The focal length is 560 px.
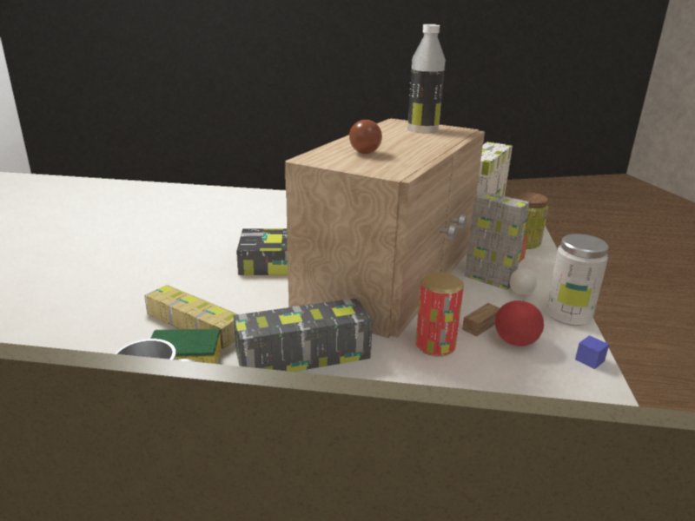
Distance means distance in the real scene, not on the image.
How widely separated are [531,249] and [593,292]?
33.7cm

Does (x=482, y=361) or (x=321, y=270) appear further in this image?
(x=321, y=270)

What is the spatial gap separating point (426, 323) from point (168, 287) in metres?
0.460

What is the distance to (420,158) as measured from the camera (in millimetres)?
939

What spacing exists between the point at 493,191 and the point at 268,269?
550 mm

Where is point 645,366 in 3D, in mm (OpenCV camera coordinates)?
(1197, 425, 2237)

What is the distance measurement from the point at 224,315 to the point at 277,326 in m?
0.132

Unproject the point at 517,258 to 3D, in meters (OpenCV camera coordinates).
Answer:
(0.334, -0.004, 1.092)

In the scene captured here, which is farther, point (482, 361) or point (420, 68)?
point (420, 68)

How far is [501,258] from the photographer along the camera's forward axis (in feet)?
3.546

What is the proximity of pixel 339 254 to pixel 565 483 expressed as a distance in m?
0.558

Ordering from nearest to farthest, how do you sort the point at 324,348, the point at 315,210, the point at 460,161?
1. the point at 324,348
2. the point at 315,210
3. the point at 460,161

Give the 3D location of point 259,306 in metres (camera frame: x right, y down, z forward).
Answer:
(-0.161, 0.084, 1.018)

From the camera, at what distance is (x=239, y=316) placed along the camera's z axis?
2.774ft

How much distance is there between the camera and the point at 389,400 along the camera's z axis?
0.405 meters

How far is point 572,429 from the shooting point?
39.5 cm

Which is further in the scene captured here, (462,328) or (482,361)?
(462,328)

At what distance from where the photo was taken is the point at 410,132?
1.118 meters

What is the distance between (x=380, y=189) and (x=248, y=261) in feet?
1.277

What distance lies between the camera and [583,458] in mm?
405

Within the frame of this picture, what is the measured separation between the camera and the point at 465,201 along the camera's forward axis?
3.702 ft

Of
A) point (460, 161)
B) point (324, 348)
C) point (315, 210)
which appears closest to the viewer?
point (324, 348)

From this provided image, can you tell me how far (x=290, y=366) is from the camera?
2.744ft
